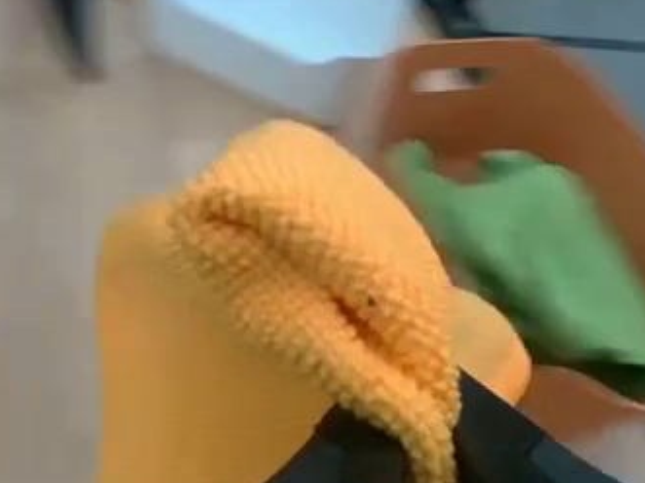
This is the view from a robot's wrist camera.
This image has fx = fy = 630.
Query: Which of the spot at (503, 468) and the spot at (254, 110) is at the front, depth-wise?
Result: the spot at (503, 468)
Query: Please report how much more distance separates the camera from the spot at (242, 437) than from the spot at (355, 421). A rough figure will do. Write numbers in words.
Result: thirty-two millimetres
Query: Figure out the depth difference between the spot at (201, 421) and the closer orange towel at pixel (392, 371)
A rough figure will do. Write numbers in words.
Result: thirty-three millimetres
Query: camera to the spot at (425, 6) distance pls
A rough figure will do. Write numbers in words.
Result: six hundred sixty millimetres
Query: Give me the range from the camera to the spot at (396, 228). A rough figure will do. Write numbers in words.
Result: ninety-two millimetres
Query: I'd like to know the distance between the spot at (425, 6) and the orange towel at pixel (392, 371). A rough figure will do. Write numbers in words.
Result: six hundred forty-four millimetres
